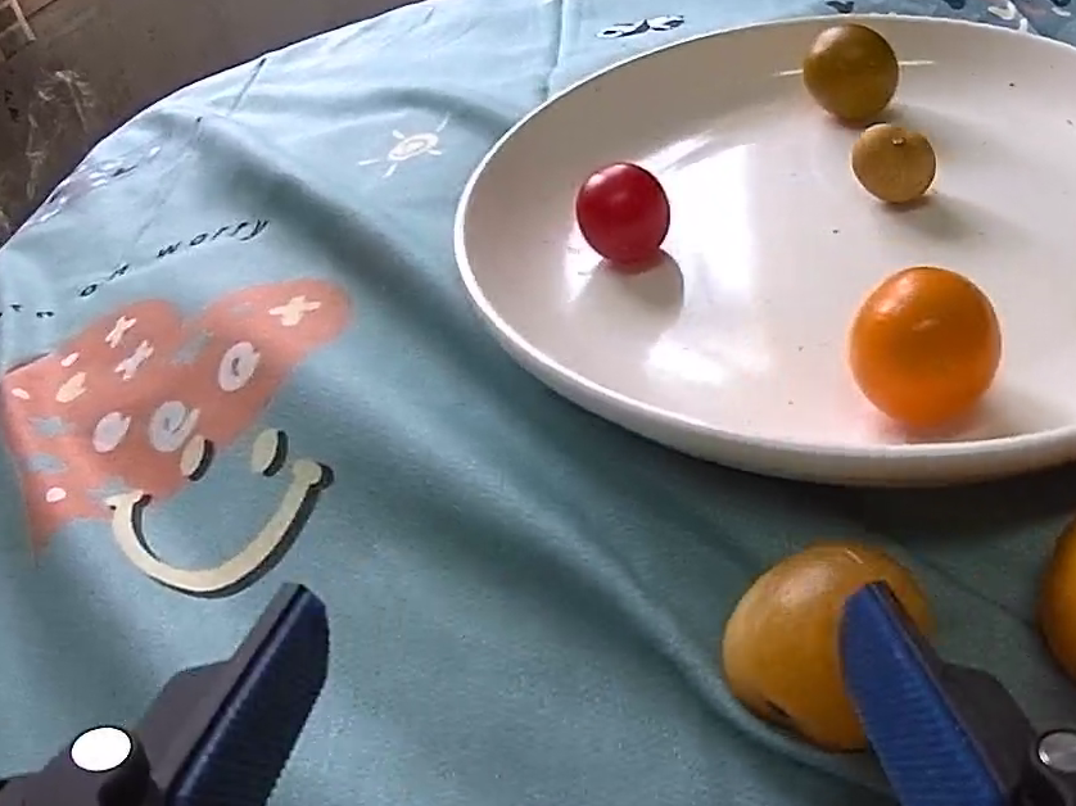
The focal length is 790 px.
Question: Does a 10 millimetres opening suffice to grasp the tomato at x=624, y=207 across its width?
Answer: no

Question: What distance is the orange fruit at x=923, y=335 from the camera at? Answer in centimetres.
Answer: 15.6 centimetres

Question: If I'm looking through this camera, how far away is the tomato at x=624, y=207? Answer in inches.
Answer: 9.2 inches

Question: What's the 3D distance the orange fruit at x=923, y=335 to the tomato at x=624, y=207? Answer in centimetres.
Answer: 10.6 centimetres

